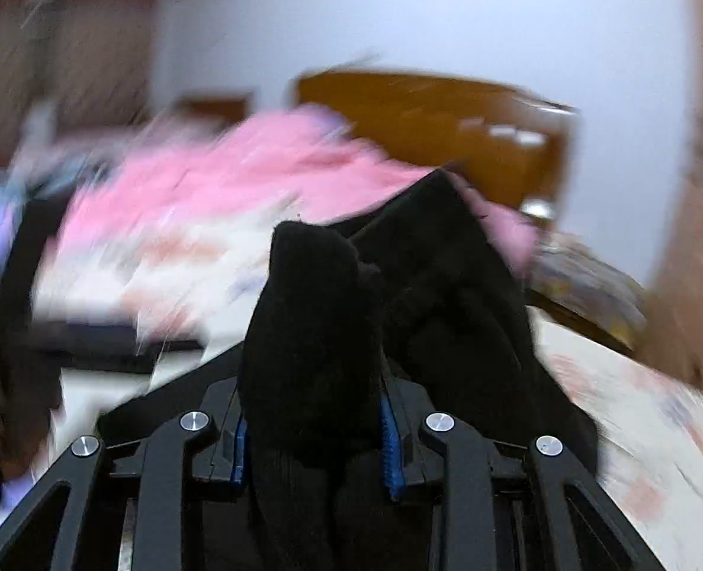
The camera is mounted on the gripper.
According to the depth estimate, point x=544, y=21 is 128 cm from the camera.
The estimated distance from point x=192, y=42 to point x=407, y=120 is 275 cm.
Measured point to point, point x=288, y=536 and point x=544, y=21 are 208 cm apart.
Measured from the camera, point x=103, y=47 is 262 cm away.
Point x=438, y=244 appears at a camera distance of 17 cm.
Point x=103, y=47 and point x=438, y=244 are 440 cm apart.
